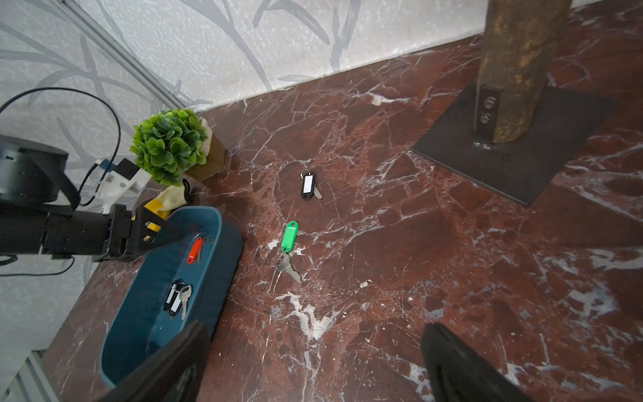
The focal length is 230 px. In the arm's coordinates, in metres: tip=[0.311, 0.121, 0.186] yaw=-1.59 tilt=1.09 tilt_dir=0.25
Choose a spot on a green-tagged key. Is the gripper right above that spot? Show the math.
Green-tagged key: pixel (293, 226)
Where the gripper would land: (395, 346)
Error right in the picture ≈ -0.127 m
Error up in the picture ≈ 0.152 m
Picture right, in the arm's axes = (cos(yaw), sin(yaw)) = (cos(-1.59), sin(-1.59)) = (-0.019, -1.000)
Picture up, in the arm's axes = (-sin(yaw), cos(yaw)) = (1.000, -0.019)
Move = error right · picture right + error up · picture up = -0.127 · (-0.019, -1.000) + 0.152 · (1.000, -0.019) = (0.154, 0.124) m
Goal = tip + move = (0.311, 0.121) + (0.154, 0.124) = (0.465, 0.245) m
Length of the move = √(0.154² + 0.124²) = 0.198 m
Lined up (within 0.02 m)? 0.198 ≥ 0.02, so no
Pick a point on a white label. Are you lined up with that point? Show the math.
White label: pixel (309, 178)
Where the gripper would land: (395, 346)
Error right in the picture ≈ -0.098 m
Error up in the picture ≈ 0.228 m
Picture right, in the arm's axes = (cos(yaw), sin(yaw)) = (cos(-1.59), sin(-1.59)) = (-0.019, -1.000)
Picture up, in the arm's axes = (-sin(yaw), cos(yaw)) = (1.000, -0.019)
Move = error right · picture right + error up · picture up = -0.098 · (-0.019, -1.000) + 0.228 · (1.000, -0.019) = (0.230, 0.094) m
Goal = tip + move = (0.311, 0.121) + (0.230, 0.094) = (0.541, 0.215) m
Length of the move = √(0.230² + 0.094²) = 0.248 m
Lined up (within 0.02 m)? 0.248 ≥ 0.02, so no
